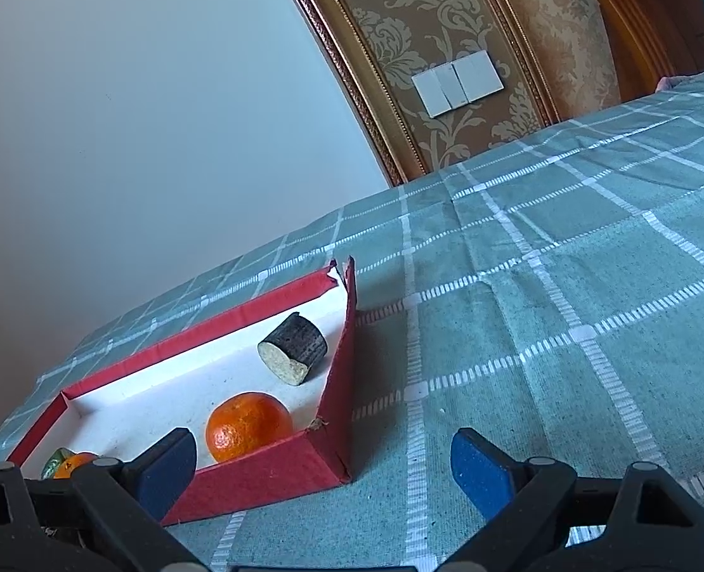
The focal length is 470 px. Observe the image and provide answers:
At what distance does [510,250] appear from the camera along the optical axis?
33.4 centimetres

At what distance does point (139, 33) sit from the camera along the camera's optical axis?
800mm

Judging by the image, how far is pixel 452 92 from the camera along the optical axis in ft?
2.84

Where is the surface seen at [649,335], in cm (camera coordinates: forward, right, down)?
(18.9, 13.9, 2.0)

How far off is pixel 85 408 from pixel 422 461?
374mm

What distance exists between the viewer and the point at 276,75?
0.86 metres

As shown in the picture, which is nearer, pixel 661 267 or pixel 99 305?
pixel 661 267

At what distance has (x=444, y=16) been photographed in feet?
2.71

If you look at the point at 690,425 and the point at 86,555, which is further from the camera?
the point at 690,425

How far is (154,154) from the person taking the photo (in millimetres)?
878

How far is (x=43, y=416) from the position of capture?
375mm

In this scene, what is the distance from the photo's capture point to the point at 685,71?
82.9 centimetres

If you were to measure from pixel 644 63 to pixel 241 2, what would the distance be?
33.71 inches

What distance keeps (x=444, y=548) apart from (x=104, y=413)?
0.36m

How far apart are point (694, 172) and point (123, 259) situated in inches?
38.87

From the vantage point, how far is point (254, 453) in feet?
0.62

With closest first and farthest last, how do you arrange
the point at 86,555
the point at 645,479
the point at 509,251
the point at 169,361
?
the point at 86,555
the point at 645,479
the point at 509,251
the point at 169,361

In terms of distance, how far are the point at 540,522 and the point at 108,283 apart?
1039mm

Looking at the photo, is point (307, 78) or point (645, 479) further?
point (307, 78)

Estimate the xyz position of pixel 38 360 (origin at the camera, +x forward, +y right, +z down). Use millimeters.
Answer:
(956, -755, 168)

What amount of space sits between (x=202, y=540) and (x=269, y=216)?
797 millimetres

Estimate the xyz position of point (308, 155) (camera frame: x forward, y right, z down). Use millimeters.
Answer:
(913, -83, -258)

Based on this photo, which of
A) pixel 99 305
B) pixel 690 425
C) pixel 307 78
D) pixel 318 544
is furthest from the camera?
pixel 99 305
